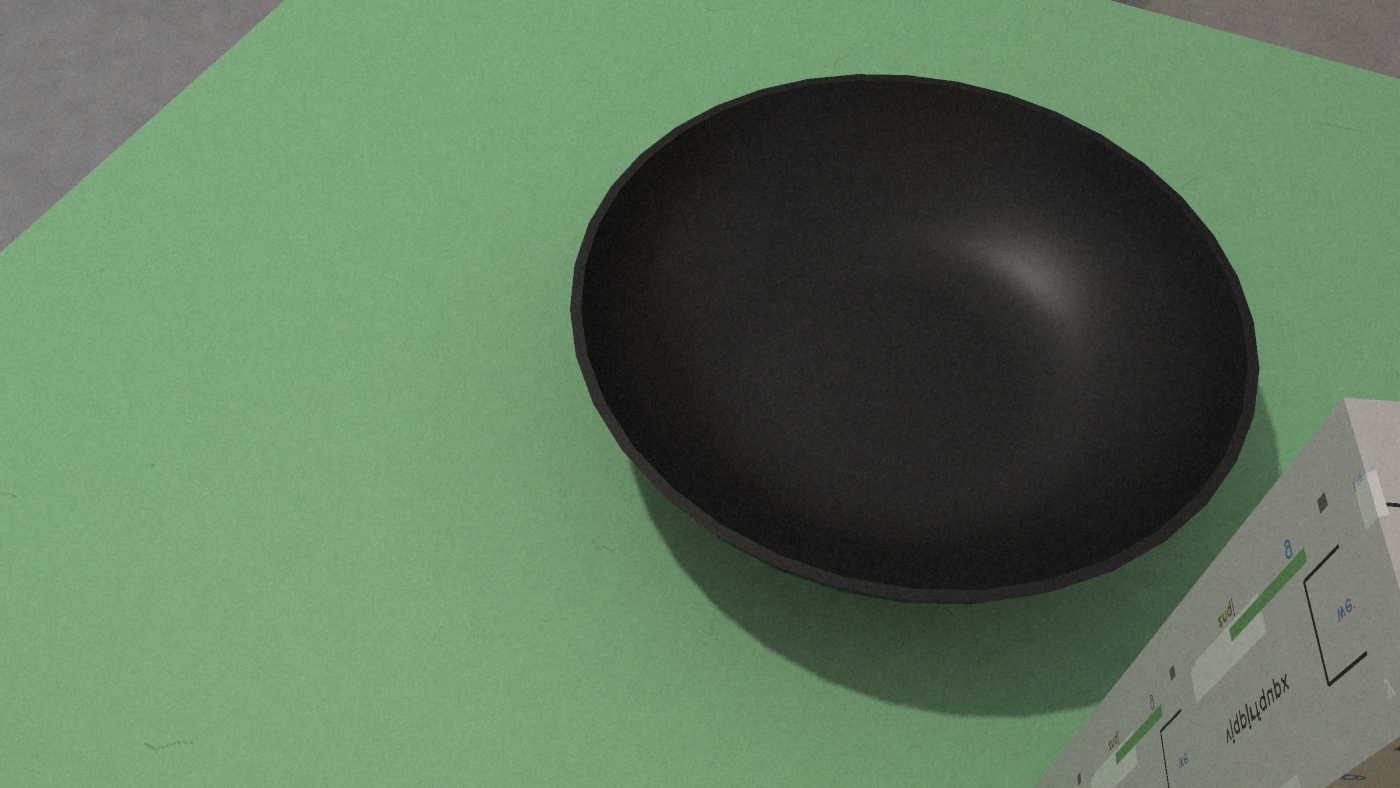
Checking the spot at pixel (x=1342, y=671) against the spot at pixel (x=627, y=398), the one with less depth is the spot at pixel (x=1342, y=671).
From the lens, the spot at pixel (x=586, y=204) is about 39.4 centimeters away.
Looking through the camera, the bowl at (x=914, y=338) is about 35.6 centimeters away.
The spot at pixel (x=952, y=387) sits 34.5 centimeters from the camera.
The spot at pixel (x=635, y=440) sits 29.8 centimeters from the camera.
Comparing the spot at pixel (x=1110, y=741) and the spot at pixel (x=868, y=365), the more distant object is the spot at pixel (x=868, y=365).
